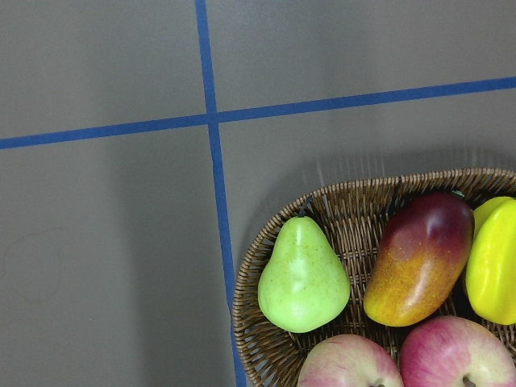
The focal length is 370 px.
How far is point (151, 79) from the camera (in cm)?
35.9
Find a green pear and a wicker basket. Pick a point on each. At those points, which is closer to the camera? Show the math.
Green pear: at (303, 285), depth ≈ 28.6 cm
Wicker basket: at (351, 211), depth ≈ 33.7 cm
Comparison: 28.6 < 33.7
Closer: green pear
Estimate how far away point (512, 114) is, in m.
0.340
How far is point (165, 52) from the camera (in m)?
0.357
